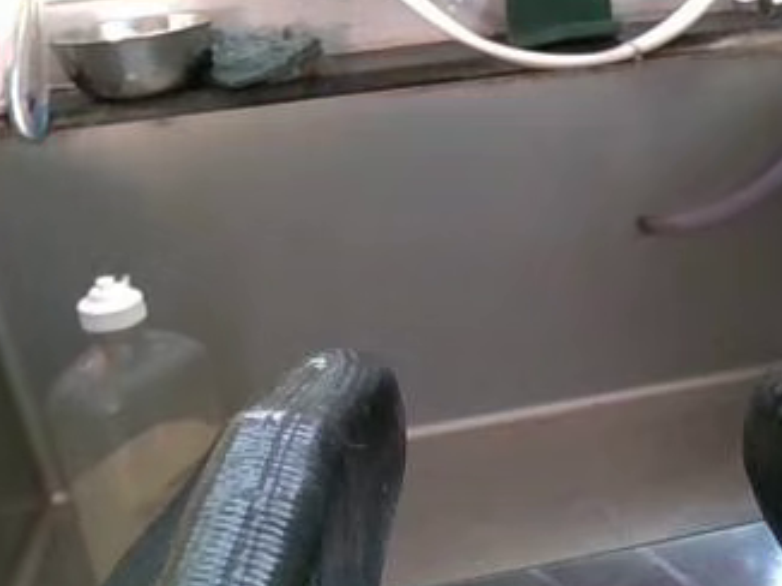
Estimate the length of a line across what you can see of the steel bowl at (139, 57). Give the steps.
Physical size ≈ 7.0 cm
Edges: (66, 68), (208, 47)
Apparent size = sqrt((208 - 66)^2 + (68 - 47)^2) = 144 px
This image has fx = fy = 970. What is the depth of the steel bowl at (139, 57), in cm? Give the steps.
Depth = focal length * physical size / apparent size = 970 * 7.0 / 144 = 47.2 cm
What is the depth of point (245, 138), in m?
0.509
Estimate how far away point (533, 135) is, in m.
0.541
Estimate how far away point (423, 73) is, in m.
0.521
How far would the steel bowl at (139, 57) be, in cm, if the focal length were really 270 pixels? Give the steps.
Depth = focal length * physical size / apparent size = 270 * 7.0 / 144 = 13.1 cm
